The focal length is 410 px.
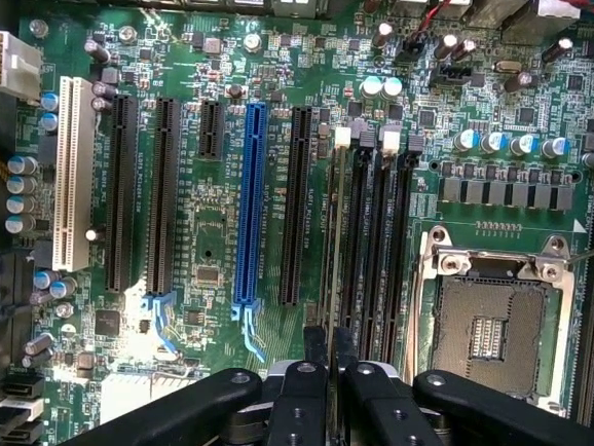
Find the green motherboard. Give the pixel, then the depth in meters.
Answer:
(202, 231), 0.190 meters

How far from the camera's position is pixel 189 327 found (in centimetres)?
19.2

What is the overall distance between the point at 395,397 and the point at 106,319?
0.150 m

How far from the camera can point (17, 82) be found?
171 millimetres

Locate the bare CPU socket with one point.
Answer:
[490, 323]

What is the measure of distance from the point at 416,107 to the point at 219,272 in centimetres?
12.0

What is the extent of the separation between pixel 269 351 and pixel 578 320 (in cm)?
14.8

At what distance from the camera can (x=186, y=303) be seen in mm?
192

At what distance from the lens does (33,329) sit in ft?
0.631

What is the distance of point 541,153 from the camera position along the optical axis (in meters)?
0.187

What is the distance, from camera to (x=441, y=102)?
0.610 ft

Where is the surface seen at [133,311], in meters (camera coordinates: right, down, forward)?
(-0.079, 0.043, 0.192)

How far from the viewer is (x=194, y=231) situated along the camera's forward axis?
7.48 inches

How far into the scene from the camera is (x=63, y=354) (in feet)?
0.634

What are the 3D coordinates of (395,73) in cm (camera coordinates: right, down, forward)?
(4.5, -6.9, 18.6)

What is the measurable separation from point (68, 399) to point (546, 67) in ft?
0.905

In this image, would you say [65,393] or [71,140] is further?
[65,393]

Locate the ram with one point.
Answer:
(334, 250)
